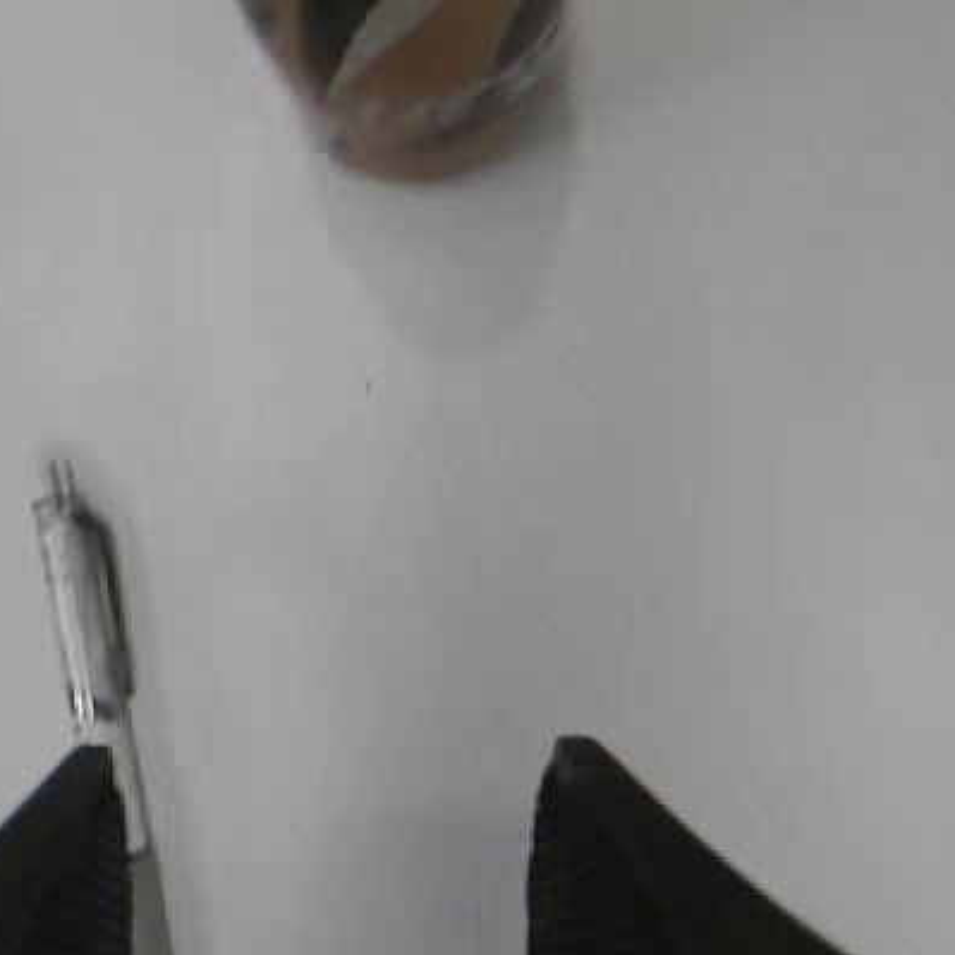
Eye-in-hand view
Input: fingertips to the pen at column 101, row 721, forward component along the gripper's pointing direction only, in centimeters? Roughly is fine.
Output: approx. 13cm
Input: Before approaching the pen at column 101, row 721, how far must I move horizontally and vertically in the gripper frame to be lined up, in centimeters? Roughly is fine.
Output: 5cm to the left and 8cm down
